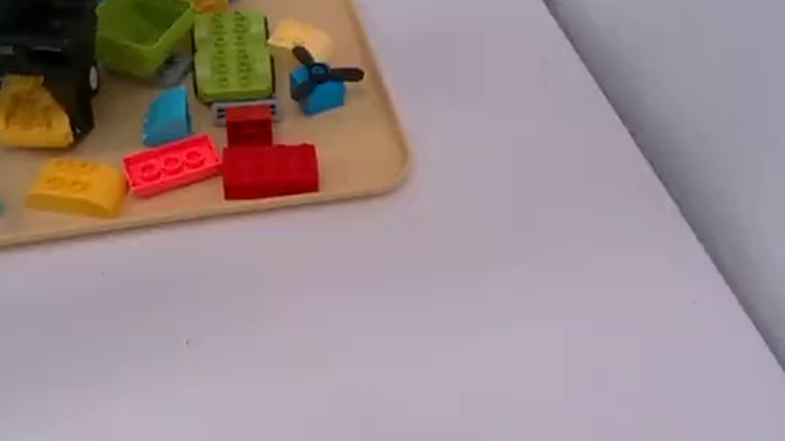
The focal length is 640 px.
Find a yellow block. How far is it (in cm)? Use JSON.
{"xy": [71, 186], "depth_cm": 41.0}
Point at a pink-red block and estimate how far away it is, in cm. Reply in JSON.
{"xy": [157, 170], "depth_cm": 43.1}
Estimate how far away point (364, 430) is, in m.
0.353
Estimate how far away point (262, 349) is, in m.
0.378
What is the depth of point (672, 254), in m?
0.423
